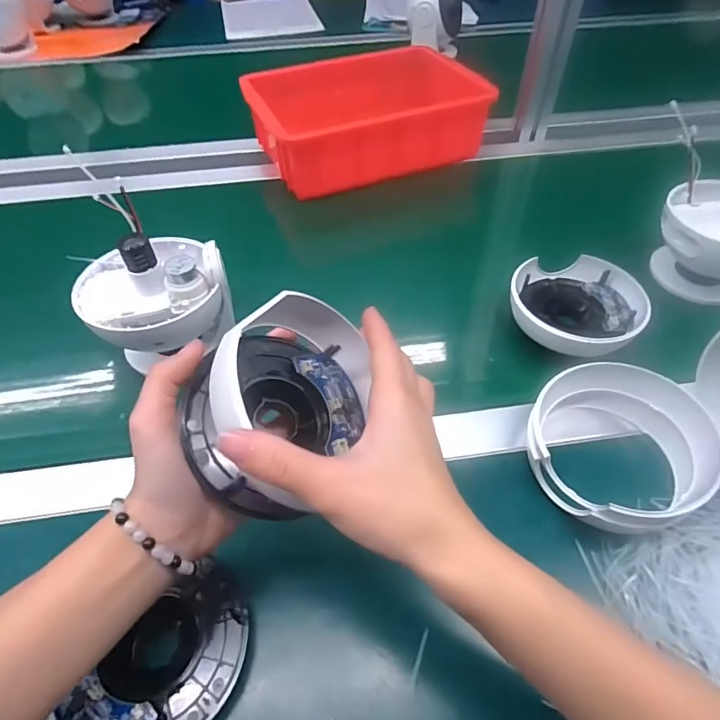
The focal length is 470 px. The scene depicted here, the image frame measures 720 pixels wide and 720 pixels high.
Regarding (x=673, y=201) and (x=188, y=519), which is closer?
(x=188, y=519)

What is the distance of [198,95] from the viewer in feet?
3.973

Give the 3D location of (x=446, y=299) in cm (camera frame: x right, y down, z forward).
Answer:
(16.6, -11.6, 90.0)

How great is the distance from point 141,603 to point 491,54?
1.214 metres

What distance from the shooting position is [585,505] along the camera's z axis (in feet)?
1.023

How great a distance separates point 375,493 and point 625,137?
700 mm

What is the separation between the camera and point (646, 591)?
297mm

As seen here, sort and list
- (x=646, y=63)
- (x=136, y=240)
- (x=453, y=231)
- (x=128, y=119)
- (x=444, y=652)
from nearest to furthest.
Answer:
1. (x=444, y=652)
2. (x=136, y=240)
3. (x=453, y=231)
4. (x=128, y=119)
5. (x=646, y=63)

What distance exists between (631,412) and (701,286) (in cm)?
21.0

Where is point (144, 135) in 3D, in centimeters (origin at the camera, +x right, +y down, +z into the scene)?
(-59.2, -61.7, 129.1)

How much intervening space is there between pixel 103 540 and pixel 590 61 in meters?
2.054

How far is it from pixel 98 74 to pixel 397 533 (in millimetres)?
1357

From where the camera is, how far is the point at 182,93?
3.958 ft

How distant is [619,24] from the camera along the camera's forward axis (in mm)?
1565

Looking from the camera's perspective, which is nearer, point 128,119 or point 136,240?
point 136,240

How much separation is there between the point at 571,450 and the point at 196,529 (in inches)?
12.35

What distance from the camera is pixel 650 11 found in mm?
1592

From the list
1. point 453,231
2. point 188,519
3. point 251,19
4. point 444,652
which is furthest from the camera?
point 251,19

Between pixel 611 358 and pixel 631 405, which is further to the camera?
pixel 611 358

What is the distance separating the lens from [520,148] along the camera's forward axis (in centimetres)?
69.0

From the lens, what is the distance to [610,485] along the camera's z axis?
1.253 feet

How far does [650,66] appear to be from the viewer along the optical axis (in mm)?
1587

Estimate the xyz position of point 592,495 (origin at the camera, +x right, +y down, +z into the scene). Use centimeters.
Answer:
(19.3, 11.3, 38.9)
